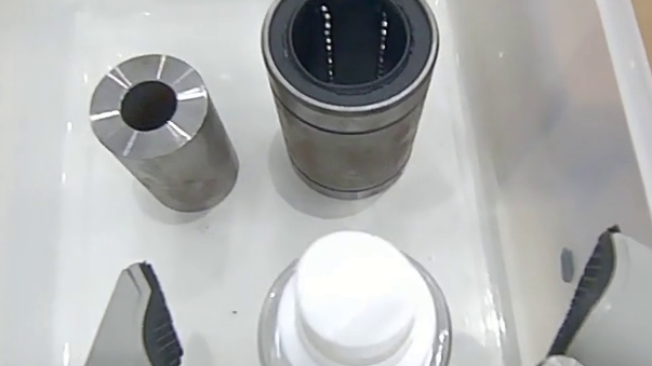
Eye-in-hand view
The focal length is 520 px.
I'd like to know the width of the cylinder at <154, 114>. In cm, please. Close to 3.5 centimetres.
Along whichever side is longest, how long is the cylinder at <154, 114>? In cm, please. About 5.8 centimetres.
How much distance separates the camera from the cylinder at <154, 114>? In cm, please. I'd estimate 17.4 centimetres.
